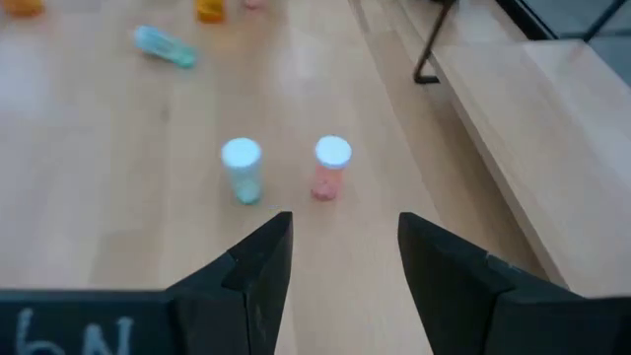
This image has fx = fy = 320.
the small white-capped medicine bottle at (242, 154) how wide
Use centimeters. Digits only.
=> 2.3
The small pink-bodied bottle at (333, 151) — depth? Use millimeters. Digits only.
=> 235
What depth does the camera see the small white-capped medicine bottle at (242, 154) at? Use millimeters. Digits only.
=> 227
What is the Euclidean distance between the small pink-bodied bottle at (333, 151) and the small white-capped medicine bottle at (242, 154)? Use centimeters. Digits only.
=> 6.6
